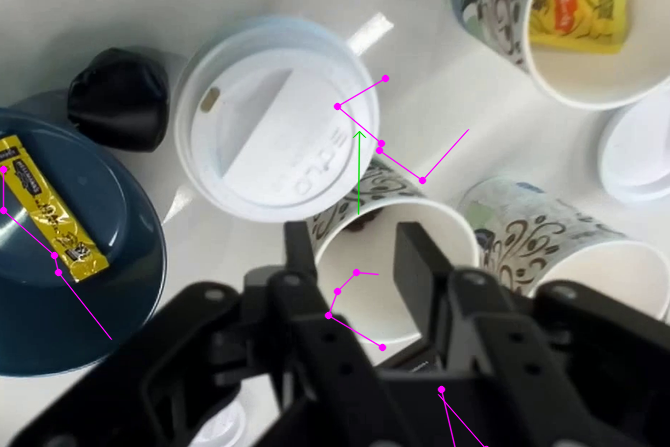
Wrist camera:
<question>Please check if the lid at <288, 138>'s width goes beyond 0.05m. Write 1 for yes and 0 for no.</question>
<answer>1</answer>
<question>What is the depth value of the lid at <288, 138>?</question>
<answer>The lid at <288, 138> appears at a camera distance of 0.217m.</answer>
